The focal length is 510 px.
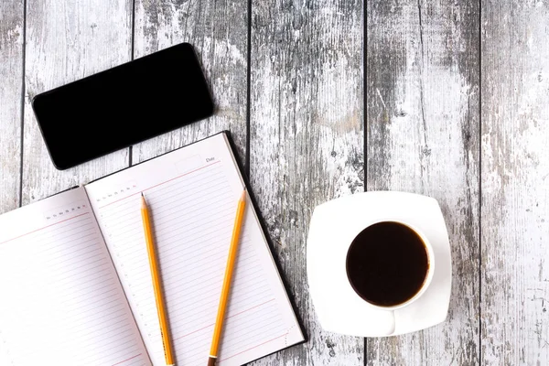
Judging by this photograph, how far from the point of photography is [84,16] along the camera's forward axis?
0.72 meters

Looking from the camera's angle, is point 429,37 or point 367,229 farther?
point 429,37

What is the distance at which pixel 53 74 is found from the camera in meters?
0.71

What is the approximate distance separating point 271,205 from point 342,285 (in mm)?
163

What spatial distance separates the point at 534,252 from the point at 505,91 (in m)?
0.22

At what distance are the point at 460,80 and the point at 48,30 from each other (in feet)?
1.88

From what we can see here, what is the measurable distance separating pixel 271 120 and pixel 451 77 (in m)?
0.25

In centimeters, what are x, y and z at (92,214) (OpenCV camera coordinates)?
(-24, 4, 68)

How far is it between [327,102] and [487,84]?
0.22 meters

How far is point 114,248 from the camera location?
68 centimetres

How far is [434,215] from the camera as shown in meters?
0.60

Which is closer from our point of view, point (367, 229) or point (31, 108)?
point (367, 229)

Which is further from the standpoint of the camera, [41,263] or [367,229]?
[41,263]

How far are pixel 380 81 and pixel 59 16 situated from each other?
45 cm

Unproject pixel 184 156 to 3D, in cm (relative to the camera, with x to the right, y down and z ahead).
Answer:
(-12, -4, 69)

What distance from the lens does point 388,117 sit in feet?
2.30

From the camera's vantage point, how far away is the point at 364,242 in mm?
562

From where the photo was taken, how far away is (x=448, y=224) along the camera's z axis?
69cm

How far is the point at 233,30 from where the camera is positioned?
2.32 feet

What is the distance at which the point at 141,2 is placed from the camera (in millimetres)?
715

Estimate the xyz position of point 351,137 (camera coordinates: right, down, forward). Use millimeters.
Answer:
(105, -62, 700)
